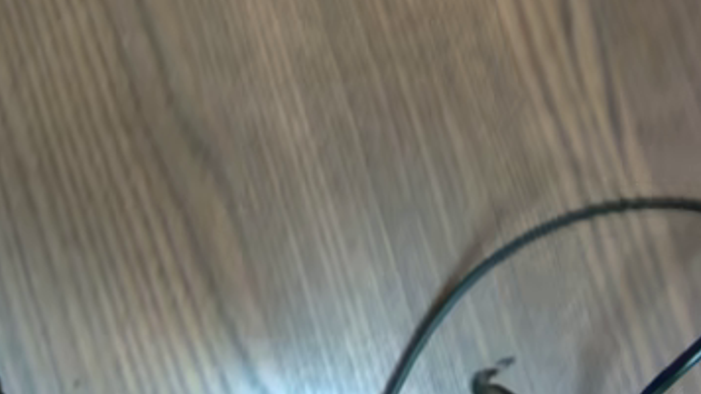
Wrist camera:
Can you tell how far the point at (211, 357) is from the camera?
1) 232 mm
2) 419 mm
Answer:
1
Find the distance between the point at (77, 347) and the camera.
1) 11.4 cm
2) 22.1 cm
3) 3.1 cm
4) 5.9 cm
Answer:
2
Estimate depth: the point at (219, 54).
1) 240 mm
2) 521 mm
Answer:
1
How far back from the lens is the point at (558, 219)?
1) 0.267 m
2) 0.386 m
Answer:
1
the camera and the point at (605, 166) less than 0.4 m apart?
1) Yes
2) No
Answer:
1
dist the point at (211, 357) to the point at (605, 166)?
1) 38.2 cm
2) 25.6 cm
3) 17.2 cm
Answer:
3
